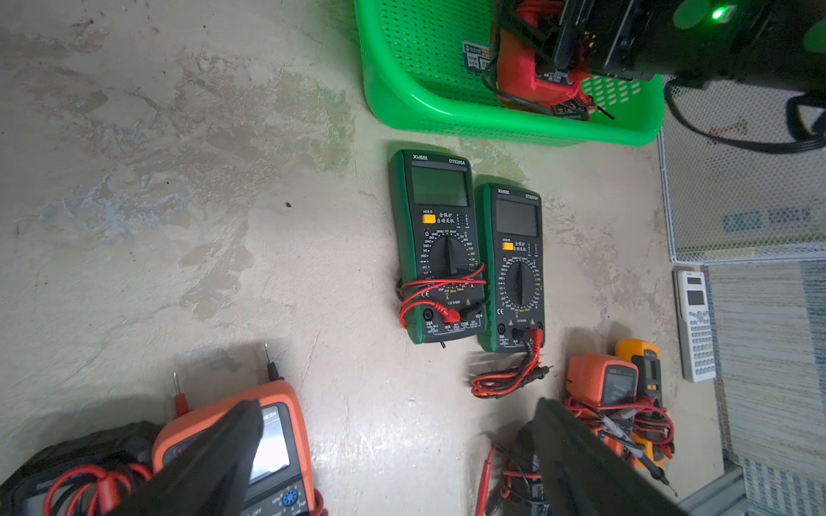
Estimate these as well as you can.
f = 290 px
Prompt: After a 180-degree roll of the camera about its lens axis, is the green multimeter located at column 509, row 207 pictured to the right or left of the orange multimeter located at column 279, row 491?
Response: Left

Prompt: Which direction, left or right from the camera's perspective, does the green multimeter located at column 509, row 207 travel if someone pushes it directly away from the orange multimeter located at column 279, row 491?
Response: Right

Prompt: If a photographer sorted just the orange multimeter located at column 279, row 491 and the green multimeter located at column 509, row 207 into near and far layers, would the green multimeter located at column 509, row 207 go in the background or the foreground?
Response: The background

